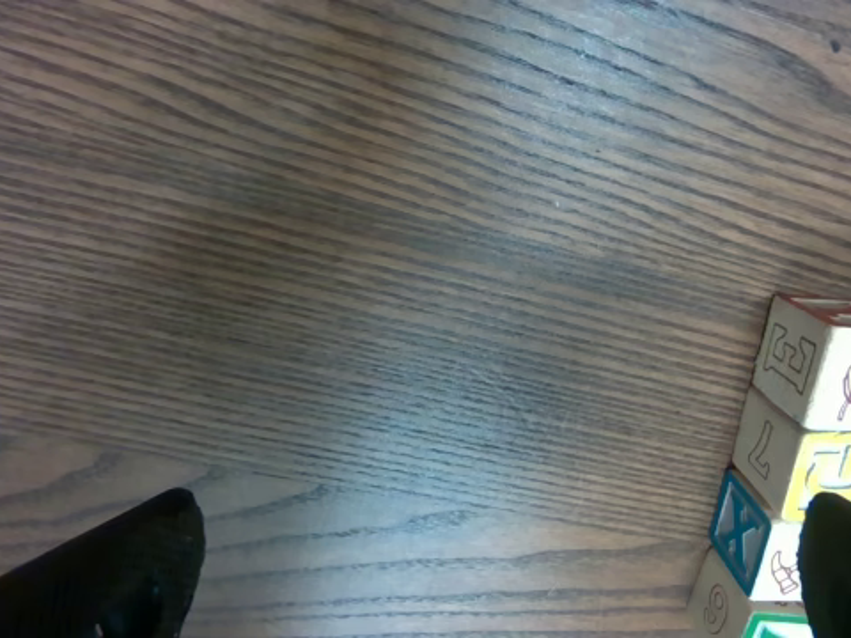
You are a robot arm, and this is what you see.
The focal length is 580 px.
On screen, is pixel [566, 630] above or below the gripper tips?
Pixel [566, 630] appears below the gripper tips in the 2D image.
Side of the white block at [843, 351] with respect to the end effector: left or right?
To line up with the white block at [843, 351], the gripper must shift right.
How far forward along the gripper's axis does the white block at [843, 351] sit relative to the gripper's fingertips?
The white block at [843, 351] lies ahead of the gripper tips, along the gripper axis, by 6.1 cm.
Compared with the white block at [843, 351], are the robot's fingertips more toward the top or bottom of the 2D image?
The robot's fingertips are nearer the bottom of the 2D image than the white block at [843, 351].
